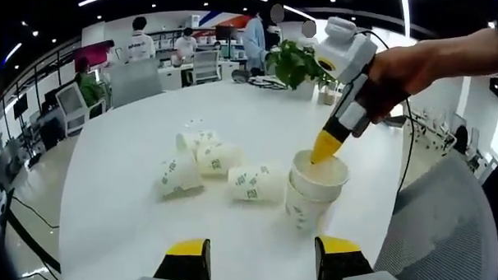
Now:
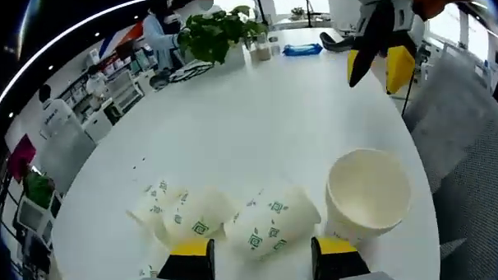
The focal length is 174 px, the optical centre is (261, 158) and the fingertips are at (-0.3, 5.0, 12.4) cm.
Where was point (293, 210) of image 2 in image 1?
[272, 178]
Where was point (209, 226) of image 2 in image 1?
[221, 166]
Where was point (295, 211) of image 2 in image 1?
[273, 179]
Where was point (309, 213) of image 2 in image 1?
[278, 185]
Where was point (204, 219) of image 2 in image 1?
[221, 159]
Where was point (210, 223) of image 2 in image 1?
[223, 164]
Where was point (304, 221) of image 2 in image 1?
[276, 190]
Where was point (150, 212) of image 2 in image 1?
[193, 142]
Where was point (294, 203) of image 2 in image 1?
[274, 174]
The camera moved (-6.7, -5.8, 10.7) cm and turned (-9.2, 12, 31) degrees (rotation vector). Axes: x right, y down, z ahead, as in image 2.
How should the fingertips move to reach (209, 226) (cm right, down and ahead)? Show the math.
Same point in image 1: (221, 166)
Lens distortion: too large to triangulate
Estimated depth ≈ 17.9 cm
Right of the camera ≈ -5.8 cm
Down from the camera ≈ 7.6 cm
Offset = (right, down, depth) - fingertips = (-5.8, 7.6, 17.9) - (-0.3, 5.0, 12.4) = (-5.5, 2.6, 5.5) cm
Between the fingers? no
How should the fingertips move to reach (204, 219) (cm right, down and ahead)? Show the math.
Same point in image 1: (221, 159)
Lens distortion: too large to triangulate
Estimated depth ≈ 17.6 cm
Right of the camera ≈ -6.2 cm
Down from the camera ≈ 6.7 cm
Offset = (right, down, depth) - fingertips = (-6.2, 6.7, 17.6) - (-0.3, 5.0, 12.4) = (-5.9, 1.7, 5.2) cm
Between the fingers? no
